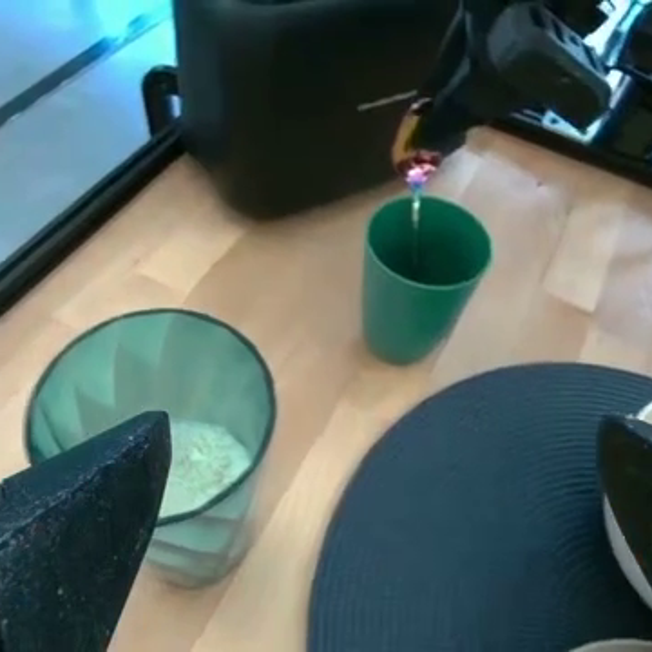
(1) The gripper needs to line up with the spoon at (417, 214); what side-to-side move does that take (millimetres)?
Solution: right: 49 millimetres
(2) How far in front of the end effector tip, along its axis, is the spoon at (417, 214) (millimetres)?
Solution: 291 millimetres
